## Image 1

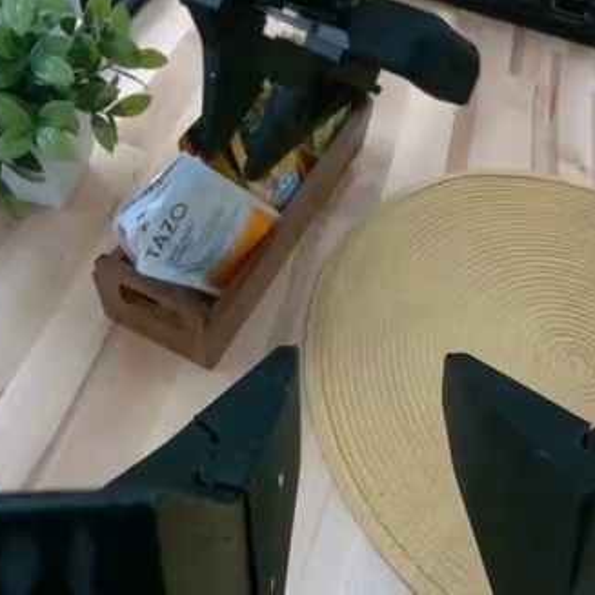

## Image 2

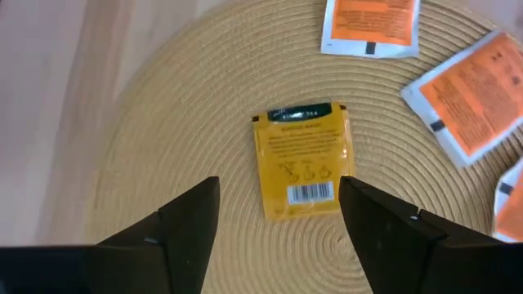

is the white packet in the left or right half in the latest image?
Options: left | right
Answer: right
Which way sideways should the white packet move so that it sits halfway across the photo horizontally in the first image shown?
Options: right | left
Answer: right
